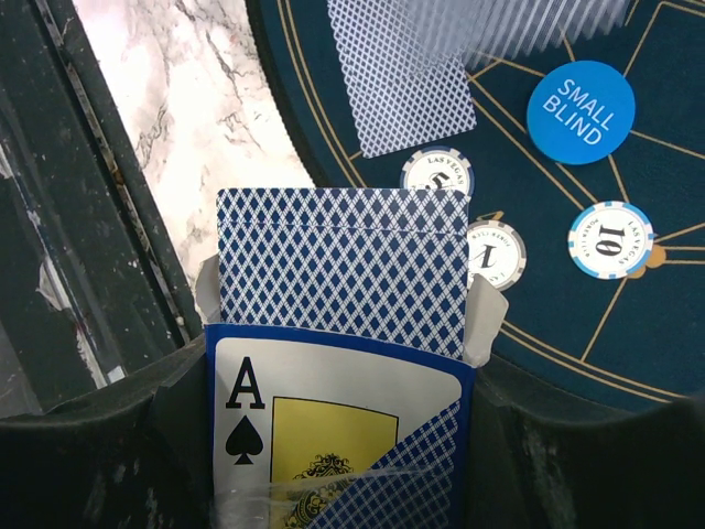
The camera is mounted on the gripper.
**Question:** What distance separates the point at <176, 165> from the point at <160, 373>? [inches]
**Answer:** I'd say 8.3 inches.

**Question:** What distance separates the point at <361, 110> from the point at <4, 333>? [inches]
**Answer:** I'd say 11.8 inches.

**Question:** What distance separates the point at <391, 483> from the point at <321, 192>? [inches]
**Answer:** I'd say 2.8 inches.

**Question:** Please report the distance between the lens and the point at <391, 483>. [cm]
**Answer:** It's about 10.1 centimeters away.

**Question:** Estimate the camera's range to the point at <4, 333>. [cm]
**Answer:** About 31.1 centimeters from the camera.

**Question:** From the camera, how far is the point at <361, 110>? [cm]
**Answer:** Depth: 23.9 centimeters.

